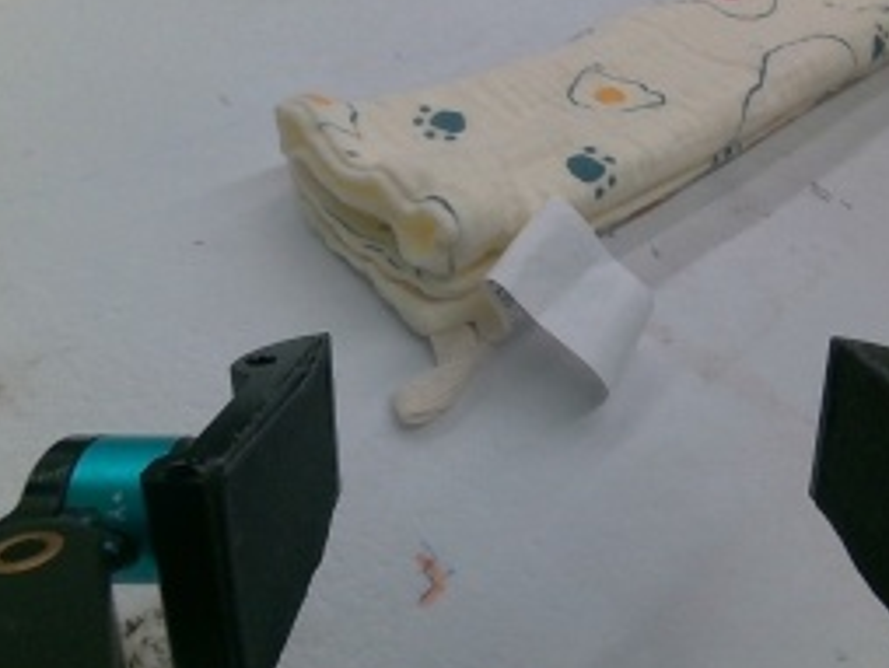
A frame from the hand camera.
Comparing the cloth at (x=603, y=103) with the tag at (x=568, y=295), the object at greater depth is the cloth.
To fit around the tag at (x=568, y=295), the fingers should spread 0.040 m.
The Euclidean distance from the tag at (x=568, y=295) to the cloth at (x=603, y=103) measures 0.084 m.
